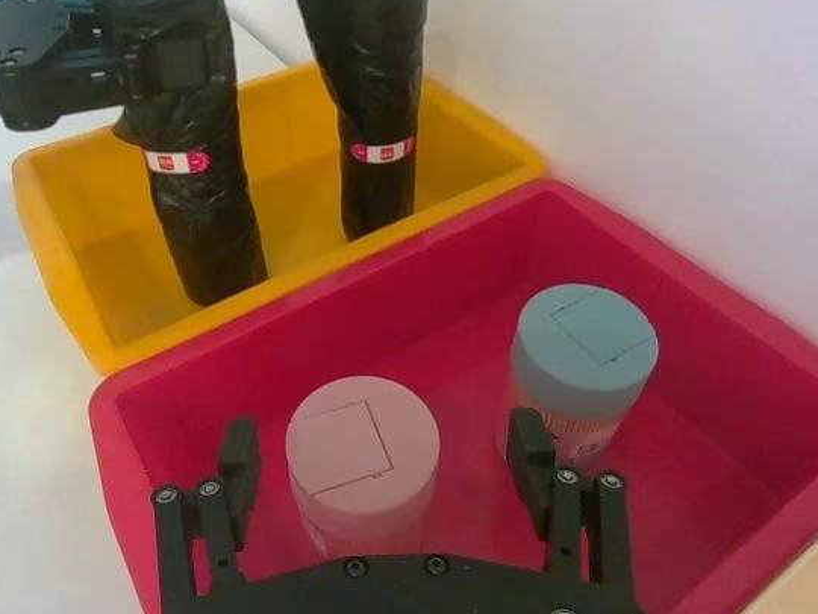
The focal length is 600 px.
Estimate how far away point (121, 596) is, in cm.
23.8
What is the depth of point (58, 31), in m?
0.23
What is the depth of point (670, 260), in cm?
25.3
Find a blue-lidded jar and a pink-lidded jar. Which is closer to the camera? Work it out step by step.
Blue-lidded jar: at (583, 352), depth ≈ 20.4 cm
Pink-lidded jar: at (361, 458), depth ≈ 18.1 cm
Depths: 18.1 < 20.4
Closer to the camera: pink-lidded jar
